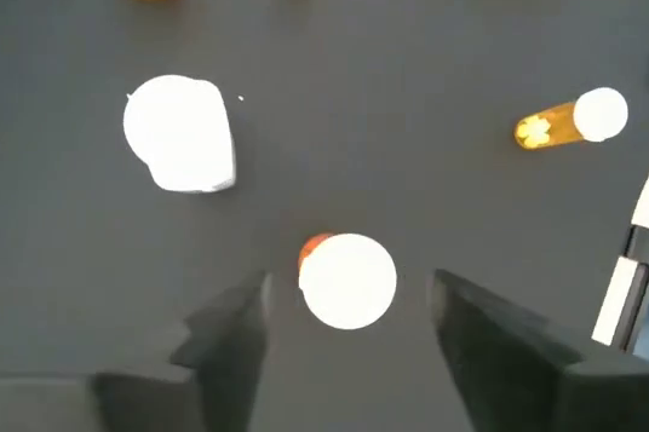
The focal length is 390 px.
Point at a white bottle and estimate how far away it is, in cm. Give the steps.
Position in the image: (179, 133)
Edges: (169, 75), (186, 192)
Size in pixels = √((186 − 169)² + (192 − 75)²) = 118 px
Real size ≈ 4.8 cm
Depth = focal length × real size ÷ size in pixels = 390 × 4.8 ÷ 118 = 15.9 cm
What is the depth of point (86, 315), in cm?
22.7
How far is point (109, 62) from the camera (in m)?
0.226
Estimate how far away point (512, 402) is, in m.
0.068
